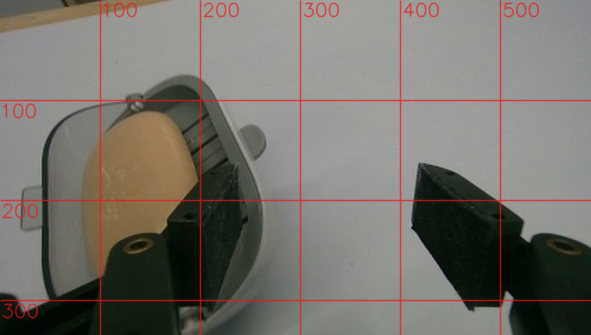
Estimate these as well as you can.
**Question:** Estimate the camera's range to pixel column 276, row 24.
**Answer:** Its depth is about 30.3 cm.

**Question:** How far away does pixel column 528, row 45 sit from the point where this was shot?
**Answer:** 29.3 cm or so.

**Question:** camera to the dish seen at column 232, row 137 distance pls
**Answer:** About 14.6 cm from the camera.

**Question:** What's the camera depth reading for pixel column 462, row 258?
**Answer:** 7.5 cm from the camera.

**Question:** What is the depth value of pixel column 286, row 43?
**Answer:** It's roughly 28.3 cm from the lens.

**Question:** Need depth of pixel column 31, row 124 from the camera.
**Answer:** Roughly 21.7 cm from the viewpoint.

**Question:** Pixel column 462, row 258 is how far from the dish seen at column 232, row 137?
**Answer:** Straight line: 10.8 cm.

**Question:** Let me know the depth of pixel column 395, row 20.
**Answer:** Approximately 31.3 cm.

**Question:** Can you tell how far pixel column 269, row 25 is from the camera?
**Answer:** The depth is 30.1 cm.

